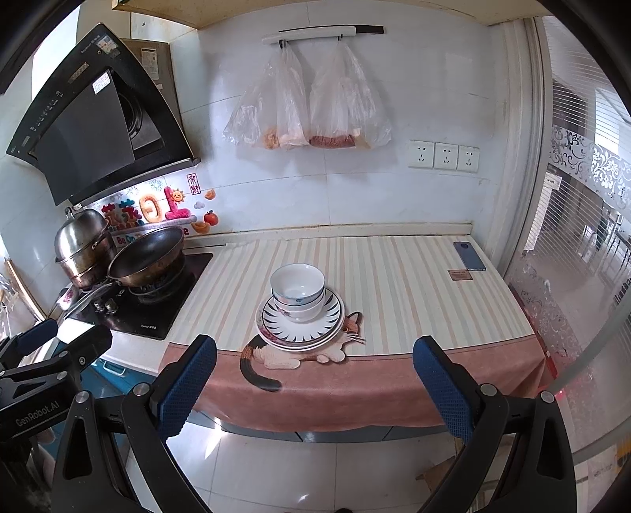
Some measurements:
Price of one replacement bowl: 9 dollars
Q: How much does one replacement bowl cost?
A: One replacement bowl costs 9 dollars.
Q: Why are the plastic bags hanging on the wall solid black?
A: They aren't black; the hanging plastic bags are clear or whitish and see-through.
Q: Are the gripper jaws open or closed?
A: They are open.
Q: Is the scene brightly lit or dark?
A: The scene is brightly lit, with light reflecting off the shiny floor tiles.
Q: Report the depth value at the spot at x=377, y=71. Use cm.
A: 48 centimeters
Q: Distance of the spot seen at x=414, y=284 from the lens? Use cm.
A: 60 centimeters
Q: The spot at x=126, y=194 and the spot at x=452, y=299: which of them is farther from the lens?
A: the spot at x=126, y=194
